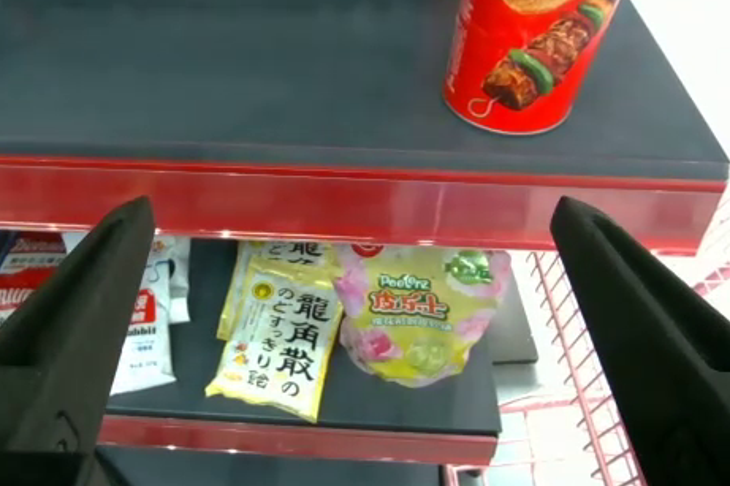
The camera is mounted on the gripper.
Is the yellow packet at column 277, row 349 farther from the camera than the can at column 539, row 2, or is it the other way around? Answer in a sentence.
Measured from the camera, the farther of the yellow packet at column 277, row 349 and the can at column 539, row 2 is the yellow packet.

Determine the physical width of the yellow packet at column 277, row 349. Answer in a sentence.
The real-world width of the yellow packet at column 277, row 349 is close to 118 millimeters.

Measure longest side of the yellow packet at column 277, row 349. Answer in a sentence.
The physical length of the yellow packet at column 277, row 349 comes to roughly 175 millimeters.

